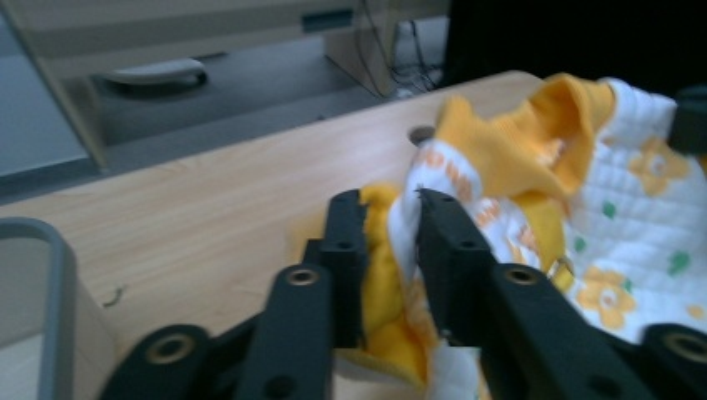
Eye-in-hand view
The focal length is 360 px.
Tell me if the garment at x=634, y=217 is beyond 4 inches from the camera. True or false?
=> True
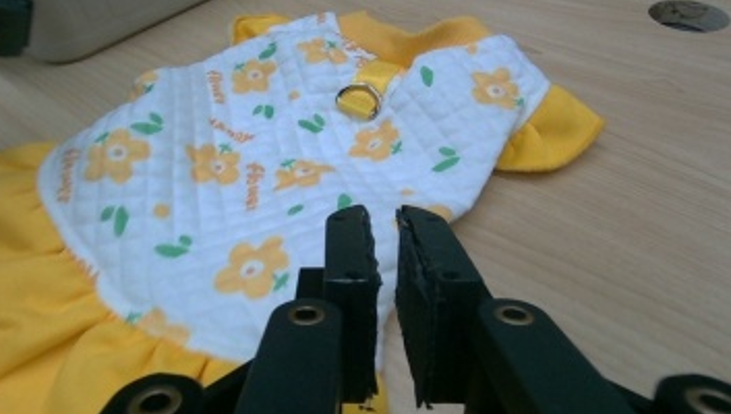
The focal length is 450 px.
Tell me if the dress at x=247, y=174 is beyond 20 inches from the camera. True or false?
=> False
